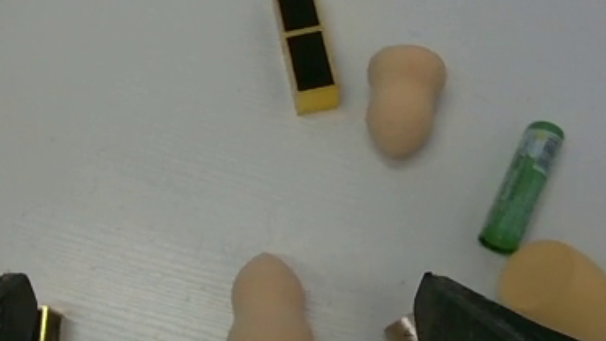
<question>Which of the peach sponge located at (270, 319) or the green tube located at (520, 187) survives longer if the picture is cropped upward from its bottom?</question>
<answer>the green tube</answer>
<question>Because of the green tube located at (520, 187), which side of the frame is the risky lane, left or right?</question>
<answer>right</answer>
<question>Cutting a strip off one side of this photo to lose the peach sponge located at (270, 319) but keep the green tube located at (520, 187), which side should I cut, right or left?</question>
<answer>left</answer>
